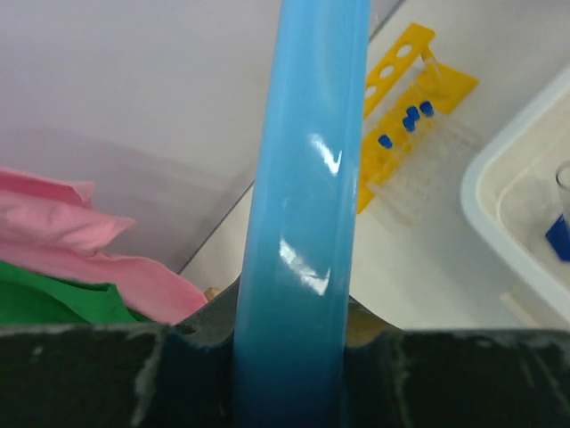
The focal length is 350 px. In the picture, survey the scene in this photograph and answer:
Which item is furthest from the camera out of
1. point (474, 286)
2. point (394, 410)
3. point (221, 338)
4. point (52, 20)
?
point (52, 20)

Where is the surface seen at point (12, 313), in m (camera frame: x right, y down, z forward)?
(-0.295, 0.106, 0.365)

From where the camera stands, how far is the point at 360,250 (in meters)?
0.492

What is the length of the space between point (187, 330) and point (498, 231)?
226mm

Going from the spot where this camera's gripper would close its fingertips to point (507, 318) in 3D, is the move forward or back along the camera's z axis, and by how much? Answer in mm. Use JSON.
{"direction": "forward", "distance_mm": 211}

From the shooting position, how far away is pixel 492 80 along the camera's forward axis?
0.445 m

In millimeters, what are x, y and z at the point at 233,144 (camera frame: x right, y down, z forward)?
(-104, -126, 641)

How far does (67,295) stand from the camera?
1.296 feet

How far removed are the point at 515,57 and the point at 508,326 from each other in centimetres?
33.0

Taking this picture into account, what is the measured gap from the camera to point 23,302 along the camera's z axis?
1.224 feet

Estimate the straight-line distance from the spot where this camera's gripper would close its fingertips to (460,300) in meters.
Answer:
0.322

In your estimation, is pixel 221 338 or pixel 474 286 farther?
pixel 474 286

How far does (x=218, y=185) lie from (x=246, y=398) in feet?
2.098

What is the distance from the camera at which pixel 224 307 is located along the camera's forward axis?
8.7 centimetres

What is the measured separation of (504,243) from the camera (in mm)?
225

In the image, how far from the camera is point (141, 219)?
0.649 m

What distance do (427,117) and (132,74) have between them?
405mm

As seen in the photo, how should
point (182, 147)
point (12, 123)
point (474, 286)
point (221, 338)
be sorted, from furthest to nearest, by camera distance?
1. point (182, 147)
2. point (12, 123)
3. point (474, 286)
4. point (221, 338)

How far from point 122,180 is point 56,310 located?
250 millimetres

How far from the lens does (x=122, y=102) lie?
1.668ft

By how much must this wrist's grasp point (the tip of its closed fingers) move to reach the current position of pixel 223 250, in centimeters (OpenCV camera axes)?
(-12.7, 5.2, 52.9)

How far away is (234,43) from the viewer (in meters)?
0.531

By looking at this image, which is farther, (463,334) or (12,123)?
(12,123)

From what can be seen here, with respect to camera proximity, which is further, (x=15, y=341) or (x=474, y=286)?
(x=474, y=286)

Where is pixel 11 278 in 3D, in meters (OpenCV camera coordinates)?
(-0.296, 0.069, 0.364)

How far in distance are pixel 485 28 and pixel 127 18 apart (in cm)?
48.2

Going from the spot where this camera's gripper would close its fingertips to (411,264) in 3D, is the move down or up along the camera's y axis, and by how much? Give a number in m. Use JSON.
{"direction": "down", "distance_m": 0.046}
